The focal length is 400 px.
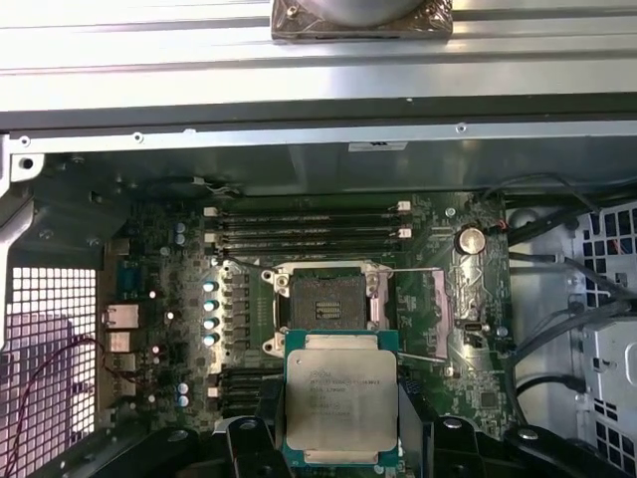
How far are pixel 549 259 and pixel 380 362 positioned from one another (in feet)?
0.788

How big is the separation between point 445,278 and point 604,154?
0.134 m

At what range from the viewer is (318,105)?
16.6 centimetres

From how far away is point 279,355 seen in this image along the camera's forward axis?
306mm

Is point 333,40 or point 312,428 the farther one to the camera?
point 333,40

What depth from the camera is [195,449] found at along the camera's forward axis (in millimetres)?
103

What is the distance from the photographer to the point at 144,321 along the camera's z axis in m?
0.301

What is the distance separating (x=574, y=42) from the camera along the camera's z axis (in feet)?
1.101

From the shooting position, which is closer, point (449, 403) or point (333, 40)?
point (449, 403)

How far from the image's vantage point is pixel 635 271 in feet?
0.859

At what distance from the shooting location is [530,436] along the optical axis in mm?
104

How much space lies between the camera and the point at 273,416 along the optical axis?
124 millimetres

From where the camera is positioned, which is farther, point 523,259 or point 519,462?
point 523,259

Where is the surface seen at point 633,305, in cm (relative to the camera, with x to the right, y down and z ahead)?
(20.2, 3.9, 24.8)

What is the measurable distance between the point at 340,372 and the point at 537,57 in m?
0.332

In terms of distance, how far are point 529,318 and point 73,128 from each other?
0.334m

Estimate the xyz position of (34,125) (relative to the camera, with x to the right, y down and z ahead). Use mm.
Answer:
(-122, -51, 169)

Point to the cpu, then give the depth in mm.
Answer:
(340, 399), 152 mm
